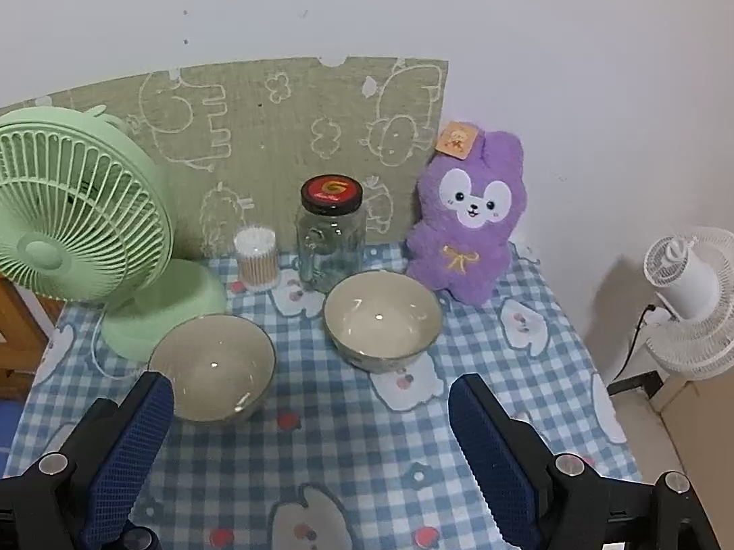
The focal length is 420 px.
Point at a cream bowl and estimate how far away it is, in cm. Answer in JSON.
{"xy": [382, 318], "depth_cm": 46.5}
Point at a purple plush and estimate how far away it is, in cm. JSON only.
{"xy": [472, 199], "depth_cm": 45.8}
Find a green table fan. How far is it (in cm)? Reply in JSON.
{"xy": [59, 199], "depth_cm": 26.1}
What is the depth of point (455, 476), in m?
0.349
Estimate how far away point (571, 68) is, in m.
0.427
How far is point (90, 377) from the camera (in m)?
0.441
